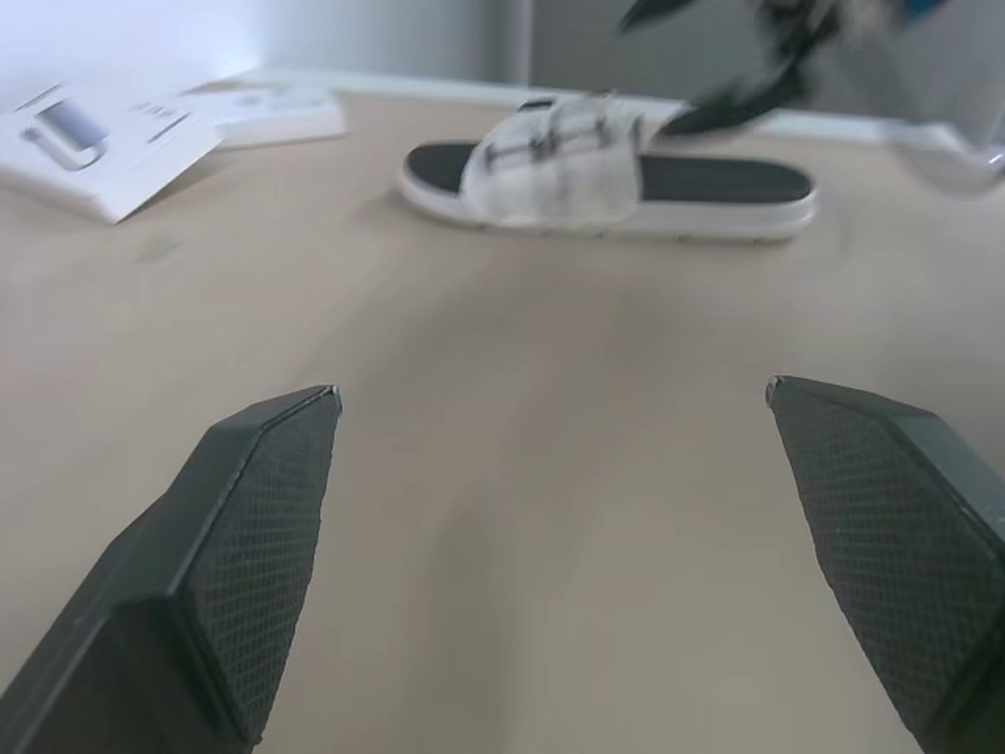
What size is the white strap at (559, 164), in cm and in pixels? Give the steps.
True size ≈ 10.2 cm
Edge pixels: (468, 164), (638, 164)
Size in the image = 638 - 468 = 170 px
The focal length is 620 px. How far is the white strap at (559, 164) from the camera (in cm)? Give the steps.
Distance from the camera = focal length × true size / size in the image = 620 × 10.2 / 170 = 37.2 cm
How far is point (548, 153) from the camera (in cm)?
36.5
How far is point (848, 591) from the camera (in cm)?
7.9
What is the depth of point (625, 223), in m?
0.379
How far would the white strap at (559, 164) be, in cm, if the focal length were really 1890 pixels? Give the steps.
Distance from the camera = focal length × true size / size in the image = 1890 × 10.2 / 170 = 113.4 cm
